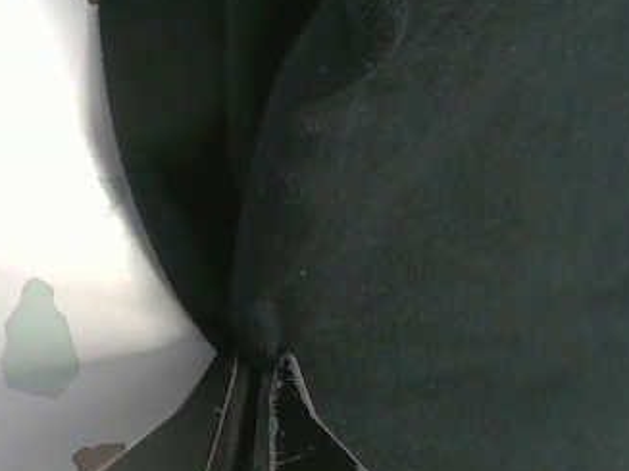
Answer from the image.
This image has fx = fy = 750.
Is point x=393, y=270 less than 80 mm from the camera?
Answer: nope
Is point x=493, y=431 less than 150 mm from the camera?
Answer: nope
Is point x=497, y=293 less than 140 mm from the camera?
Answer: nope
Is point x=381, y=137 less than 70 mm from the camera?
Answer: nope
Is point x=106, y=358 less than 90 mm from the camera?
Answer: nope
Is point x=237, y=410 less than 150 mm from the camera?
Answer: yep
Judge whether point x=324, y=110 lies more than 70 mm away from the camera.
Answer: yep
